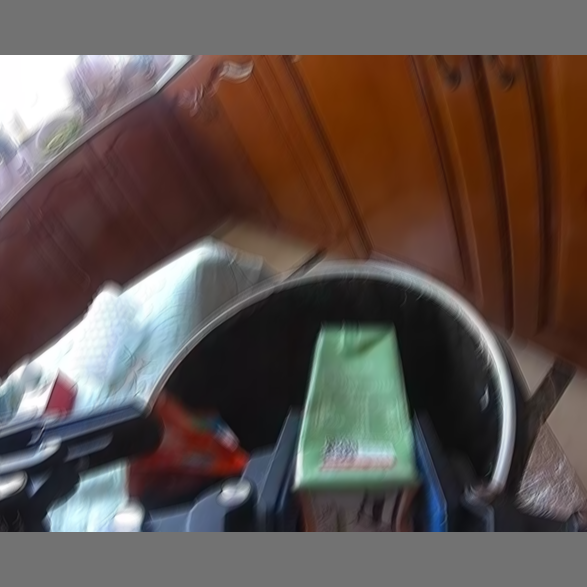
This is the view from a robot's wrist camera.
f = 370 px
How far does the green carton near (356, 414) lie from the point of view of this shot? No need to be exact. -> 11 centimetres
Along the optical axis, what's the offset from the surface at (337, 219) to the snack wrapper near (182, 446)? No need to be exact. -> -75 centimetres
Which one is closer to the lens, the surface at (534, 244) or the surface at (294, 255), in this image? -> The surface at (534, 244)
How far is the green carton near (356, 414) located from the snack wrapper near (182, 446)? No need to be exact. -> 8 centimetres
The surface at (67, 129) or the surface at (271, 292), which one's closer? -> The surface at (271, 292)
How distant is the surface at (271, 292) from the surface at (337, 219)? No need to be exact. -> 69 centimetres
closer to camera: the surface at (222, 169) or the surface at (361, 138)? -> The surface at (361, 138)
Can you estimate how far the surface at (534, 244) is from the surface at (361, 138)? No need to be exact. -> 35 centimetres
